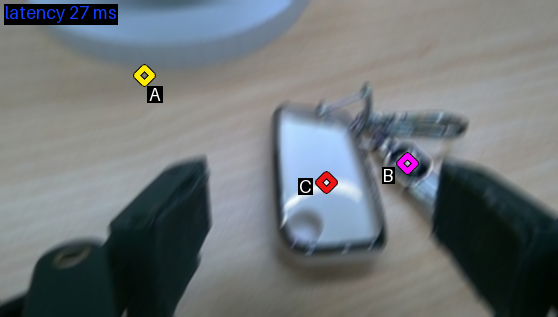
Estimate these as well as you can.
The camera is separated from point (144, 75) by 17.3 cm.
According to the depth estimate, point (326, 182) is 13.1 cm from the camera.
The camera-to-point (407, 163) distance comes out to 14.4 cm.
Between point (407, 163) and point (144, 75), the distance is 13.4 cm.
